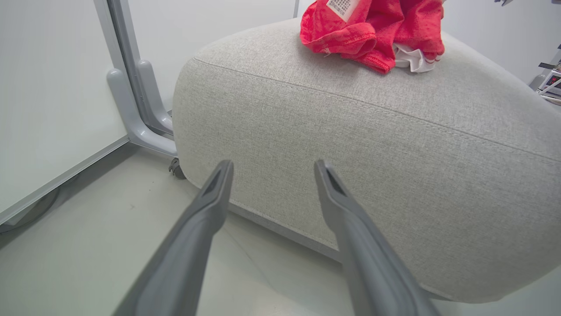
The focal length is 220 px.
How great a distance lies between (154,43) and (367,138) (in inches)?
22.64

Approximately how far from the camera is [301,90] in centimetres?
24.3

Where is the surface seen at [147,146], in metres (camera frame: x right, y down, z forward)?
(-0.340, -0.012, 0.541)

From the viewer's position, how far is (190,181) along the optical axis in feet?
1.26

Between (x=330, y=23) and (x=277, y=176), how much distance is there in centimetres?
18.9

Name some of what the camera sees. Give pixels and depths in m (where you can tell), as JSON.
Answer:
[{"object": "small caster", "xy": [175, 166]}, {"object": "grey metal frame leg", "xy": [124, 102], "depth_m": 0.501}]

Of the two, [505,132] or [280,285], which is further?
[280,285]

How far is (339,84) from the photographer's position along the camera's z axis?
0.24 metres

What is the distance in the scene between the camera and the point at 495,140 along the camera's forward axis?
195mm

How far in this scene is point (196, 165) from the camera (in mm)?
351

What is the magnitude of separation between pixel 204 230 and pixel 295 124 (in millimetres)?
187

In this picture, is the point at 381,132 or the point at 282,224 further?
the point at 282,224

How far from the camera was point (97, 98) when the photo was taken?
44.4cm

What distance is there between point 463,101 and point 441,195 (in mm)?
100

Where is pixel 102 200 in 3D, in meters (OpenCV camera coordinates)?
(-0.404, 0.112, 0.471)

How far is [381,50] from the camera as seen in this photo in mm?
237

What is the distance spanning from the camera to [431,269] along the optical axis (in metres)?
0.26

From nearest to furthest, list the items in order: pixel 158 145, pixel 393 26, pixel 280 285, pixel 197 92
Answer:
1. pixel 393 26
2. pixel 197 92
3. pixel 280 285
4. pixel 158 145
